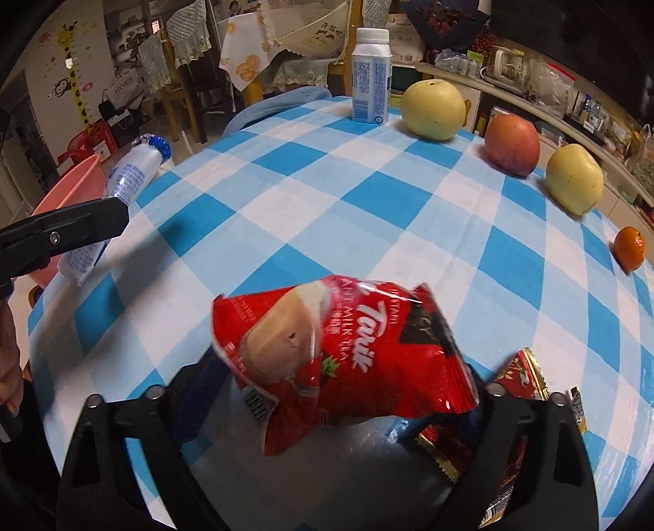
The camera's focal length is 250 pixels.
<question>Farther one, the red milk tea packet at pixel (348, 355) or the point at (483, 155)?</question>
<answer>point at (483, 155)</answer>
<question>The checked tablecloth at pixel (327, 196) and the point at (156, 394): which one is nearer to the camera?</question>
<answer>point at (156, 394)</answer>
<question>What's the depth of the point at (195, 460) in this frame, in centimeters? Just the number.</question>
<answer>8.2</answer>
